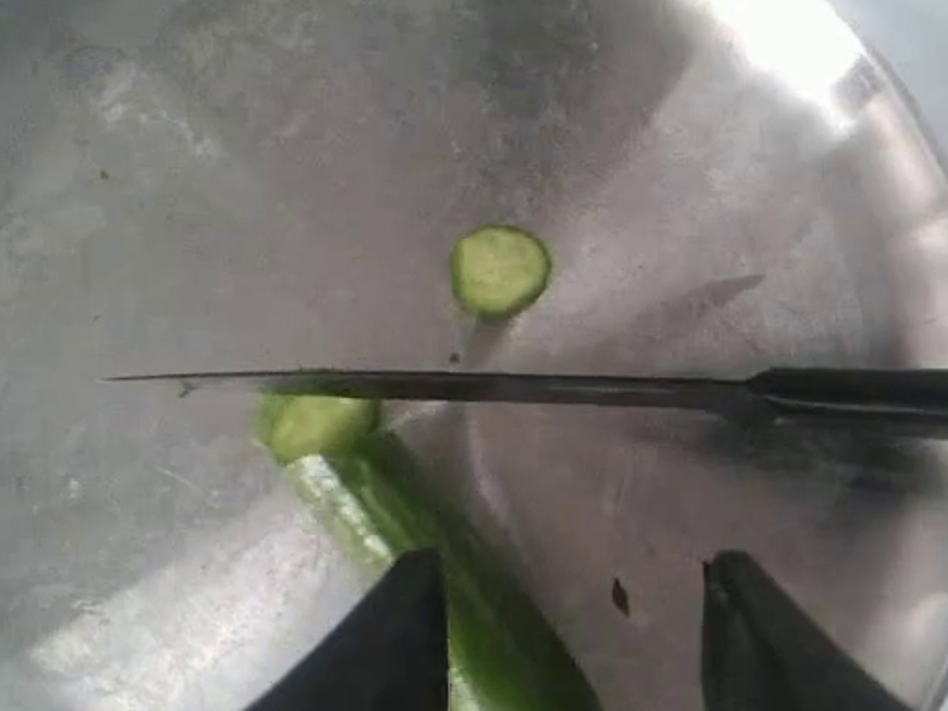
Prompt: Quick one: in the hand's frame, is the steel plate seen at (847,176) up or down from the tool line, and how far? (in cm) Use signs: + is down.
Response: -3.8

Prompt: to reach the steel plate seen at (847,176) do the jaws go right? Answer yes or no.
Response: Yes.

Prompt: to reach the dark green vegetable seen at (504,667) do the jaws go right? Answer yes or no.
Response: No.

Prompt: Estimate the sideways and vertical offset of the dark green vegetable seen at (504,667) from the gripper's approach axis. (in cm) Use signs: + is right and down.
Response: (-1.3, 4.1)

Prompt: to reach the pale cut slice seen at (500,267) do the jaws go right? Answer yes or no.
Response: No.

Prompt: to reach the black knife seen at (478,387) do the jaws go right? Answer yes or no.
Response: No.

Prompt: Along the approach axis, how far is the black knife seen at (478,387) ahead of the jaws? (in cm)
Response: 9.4

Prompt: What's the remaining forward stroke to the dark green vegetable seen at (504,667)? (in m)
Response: 0.042

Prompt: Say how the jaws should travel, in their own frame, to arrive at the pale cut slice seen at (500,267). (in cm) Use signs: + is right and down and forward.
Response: (-1.7, -2.1, 10.5)

